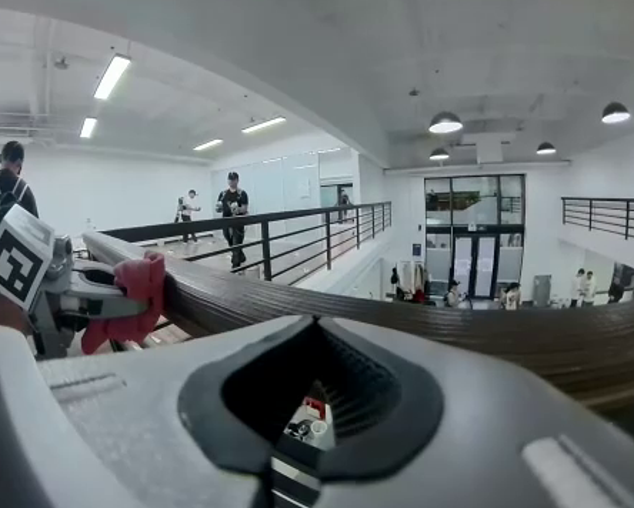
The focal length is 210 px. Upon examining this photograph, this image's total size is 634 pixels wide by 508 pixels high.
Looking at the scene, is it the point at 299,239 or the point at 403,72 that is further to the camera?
the point at 299,239

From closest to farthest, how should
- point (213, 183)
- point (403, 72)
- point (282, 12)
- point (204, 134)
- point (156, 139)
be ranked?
point (282, 12) → point (403, 72) → point (156, 139) → point (204, 134) → point (213, 183)

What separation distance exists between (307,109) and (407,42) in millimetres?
2281

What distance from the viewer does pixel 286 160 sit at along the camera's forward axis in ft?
17.009

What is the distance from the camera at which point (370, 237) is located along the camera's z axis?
501.1 centimetres

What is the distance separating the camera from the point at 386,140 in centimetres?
556.3

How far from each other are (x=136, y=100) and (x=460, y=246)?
33.291 feet

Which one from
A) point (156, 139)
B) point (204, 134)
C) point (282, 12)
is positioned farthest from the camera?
point (204, 134)

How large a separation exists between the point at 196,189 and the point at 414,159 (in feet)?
24.216

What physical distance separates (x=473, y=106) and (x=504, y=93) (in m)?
0.852

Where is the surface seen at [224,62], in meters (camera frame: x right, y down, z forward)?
(-0.654, -1.290, 1.047)

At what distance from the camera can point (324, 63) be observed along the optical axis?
82.74 inches

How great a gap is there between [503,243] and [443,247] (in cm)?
208.1

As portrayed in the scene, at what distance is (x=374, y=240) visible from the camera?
15.992 ft

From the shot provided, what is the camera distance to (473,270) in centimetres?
659.3

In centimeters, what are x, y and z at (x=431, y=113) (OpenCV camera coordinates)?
(299.6, -348.7, 434.6)

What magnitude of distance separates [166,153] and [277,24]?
5586 millimetres

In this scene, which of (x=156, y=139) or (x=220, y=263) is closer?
(x=220, y=263)

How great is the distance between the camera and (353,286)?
333.7cm

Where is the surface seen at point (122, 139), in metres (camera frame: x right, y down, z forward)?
(-5.113, -2.715, 3.904)

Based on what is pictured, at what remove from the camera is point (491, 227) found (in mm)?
5987

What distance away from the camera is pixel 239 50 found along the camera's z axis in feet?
3.569
